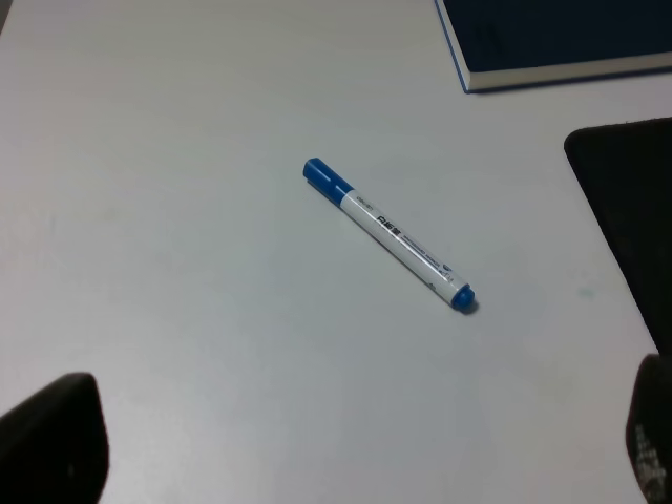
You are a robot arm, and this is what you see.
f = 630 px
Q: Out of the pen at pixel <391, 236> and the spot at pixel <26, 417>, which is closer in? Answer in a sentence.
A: Between the spot at pixel <26, 417> and the pen at pixel <391, 236>, the nearer to the camera turns out to be the spot at pixel <26, 417>.
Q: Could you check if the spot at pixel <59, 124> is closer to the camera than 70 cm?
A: yes
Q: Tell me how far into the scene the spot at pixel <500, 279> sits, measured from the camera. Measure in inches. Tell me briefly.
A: The depth of the spot at pixel <500, 279> is 15.2 in.
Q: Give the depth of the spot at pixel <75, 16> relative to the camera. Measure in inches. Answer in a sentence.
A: Looking through the camera, the spot at pixel <75, 16> is about 19.7 in away.
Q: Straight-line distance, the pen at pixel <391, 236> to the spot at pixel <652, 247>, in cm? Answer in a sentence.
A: The distance of the pen at pixel <391, 236> from the spot at pixel <652, 247> is about 16.3 cm.
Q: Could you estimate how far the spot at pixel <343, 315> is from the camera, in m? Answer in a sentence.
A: Looking through the camera, the spot at pixel <343, 315> is about 0.370 m away.
